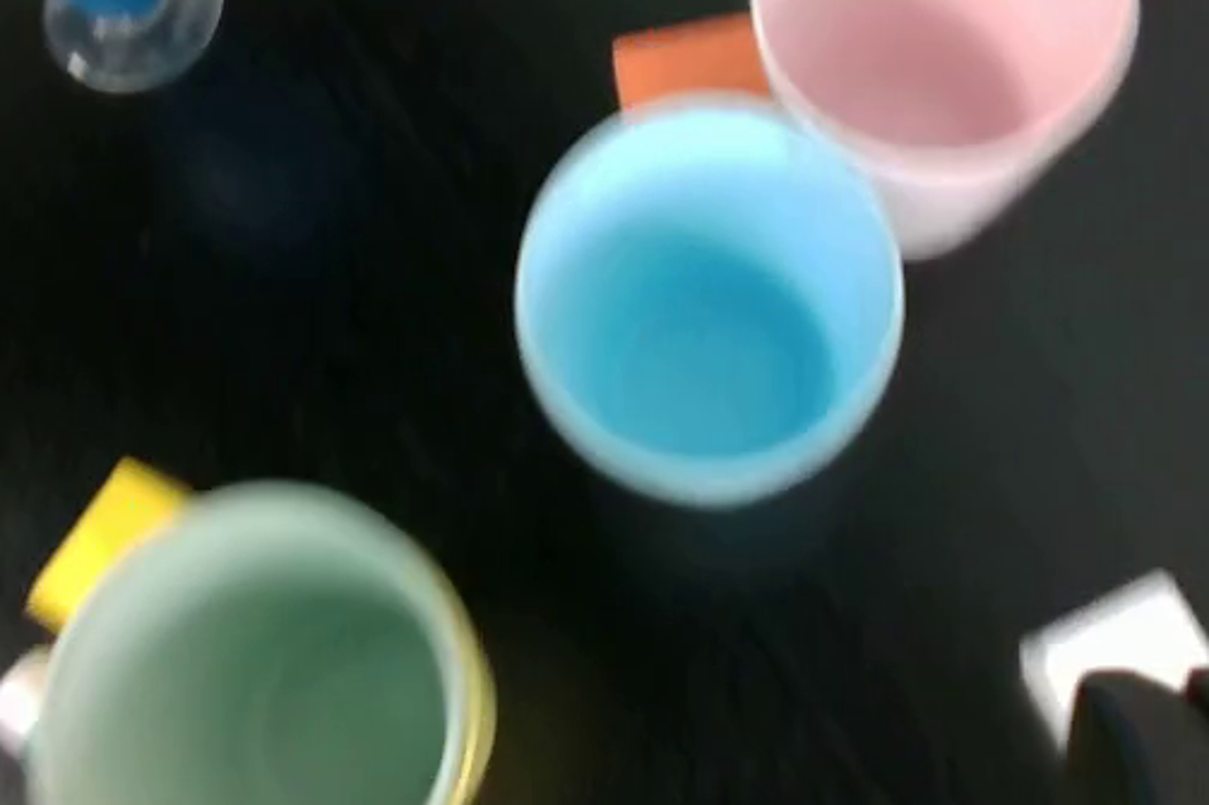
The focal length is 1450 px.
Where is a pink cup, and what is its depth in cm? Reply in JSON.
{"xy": [945, 1], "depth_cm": 38.3}
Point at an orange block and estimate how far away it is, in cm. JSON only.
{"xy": [705, 54], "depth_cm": 39.9}
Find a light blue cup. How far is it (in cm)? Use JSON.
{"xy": [710, 294], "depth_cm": 38.3}
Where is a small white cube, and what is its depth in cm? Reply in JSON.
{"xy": [1142, 630], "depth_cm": 36.4}
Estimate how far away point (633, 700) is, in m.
0.370
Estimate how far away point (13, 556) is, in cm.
39.3
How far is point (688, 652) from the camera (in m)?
0.372
